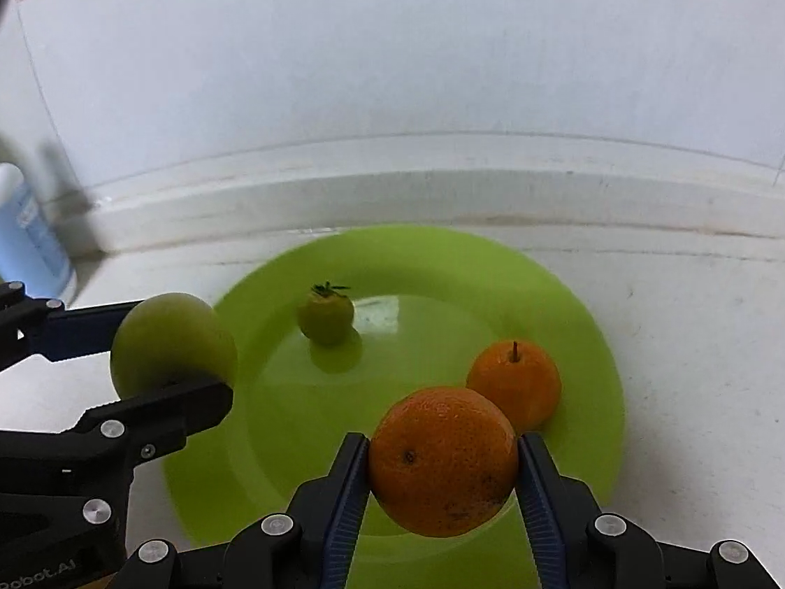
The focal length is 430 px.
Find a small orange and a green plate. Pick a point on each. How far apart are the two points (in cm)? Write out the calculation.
Small orange: at (442, 463), depth ≈ 10.2 cm
Green plate: at (434, 296), depth ≈ 24.5 cm
Difference in the image plane ≈ 5.2 cm
Depth difference = 24.5 − 10.2 = 14.3 cm
Total distance = √(difference in the image plane² + depth difference²) = √(5.2² + 14.3²) = 15.2 cm
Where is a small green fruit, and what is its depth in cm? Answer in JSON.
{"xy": [170, 340], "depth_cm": 12.0}
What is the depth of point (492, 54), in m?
0.219
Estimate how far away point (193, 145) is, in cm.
25.2
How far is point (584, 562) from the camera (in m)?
0.070
